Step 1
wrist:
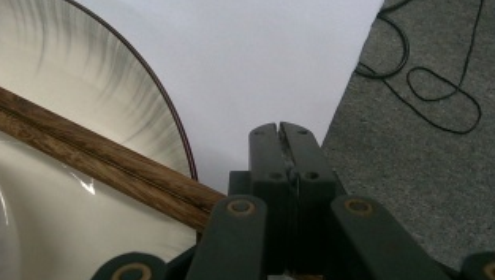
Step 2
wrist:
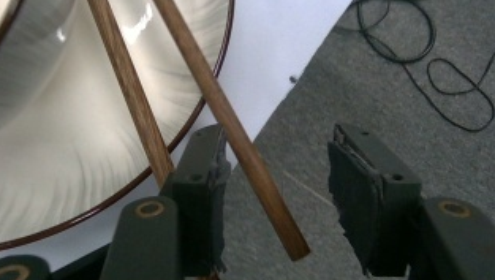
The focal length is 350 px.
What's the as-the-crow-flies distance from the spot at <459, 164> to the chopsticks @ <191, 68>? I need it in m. Best guess: 0.909 m.
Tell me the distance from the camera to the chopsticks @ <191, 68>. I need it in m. I'd say 0.120 m.
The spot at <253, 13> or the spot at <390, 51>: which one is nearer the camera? That would be the spot at <253, 13>.
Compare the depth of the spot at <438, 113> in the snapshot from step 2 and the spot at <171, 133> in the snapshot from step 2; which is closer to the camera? It's the spot at <171, 133> in the snapshot from step 2.
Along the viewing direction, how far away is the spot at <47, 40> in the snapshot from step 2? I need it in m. Maybe 0.095 m.
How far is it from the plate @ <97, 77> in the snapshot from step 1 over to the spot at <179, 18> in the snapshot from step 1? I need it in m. About 0.049 m, straight-line.
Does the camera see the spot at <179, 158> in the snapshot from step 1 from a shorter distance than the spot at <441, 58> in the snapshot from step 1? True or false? true
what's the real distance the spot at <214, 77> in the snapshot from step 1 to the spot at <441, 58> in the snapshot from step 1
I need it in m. Around 0.911 m, point to point.
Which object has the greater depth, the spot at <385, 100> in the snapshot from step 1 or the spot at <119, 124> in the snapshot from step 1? The spot at <385, 100> in the snapshot from step 1, by depth.
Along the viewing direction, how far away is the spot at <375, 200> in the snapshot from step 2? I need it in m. That's 0.075 m.
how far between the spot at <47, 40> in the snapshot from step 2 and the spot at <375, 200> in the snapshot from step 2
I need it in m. My estimate is 0.095 m.
